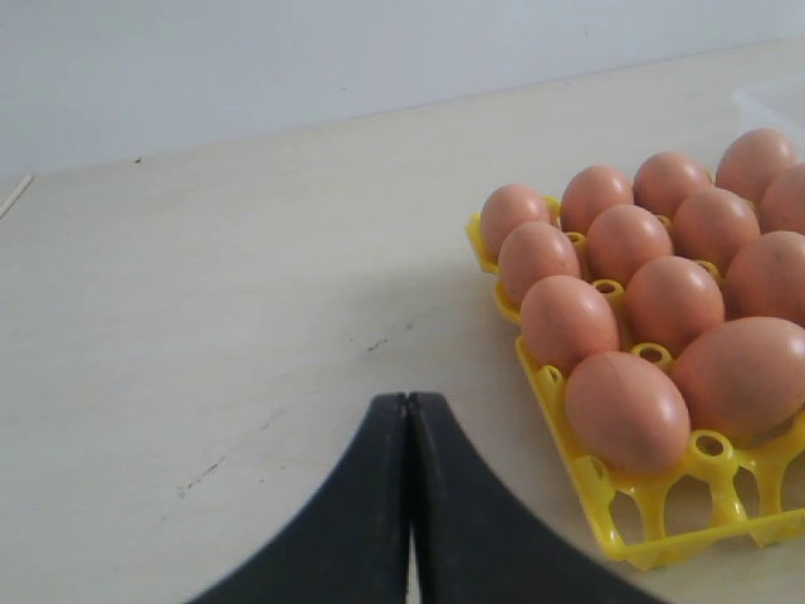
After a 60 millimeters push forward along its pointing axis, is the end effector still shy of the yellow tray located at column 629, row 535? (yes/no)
yes
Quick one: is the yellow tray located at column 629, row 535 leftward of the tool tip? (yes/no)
no
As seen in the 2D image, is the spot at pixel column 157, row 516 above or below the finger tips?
below
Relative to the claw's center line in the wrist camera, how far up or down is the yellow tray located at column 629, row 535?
112 millimeters down
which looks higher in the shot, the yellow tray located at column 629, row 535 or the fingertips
the fingertips
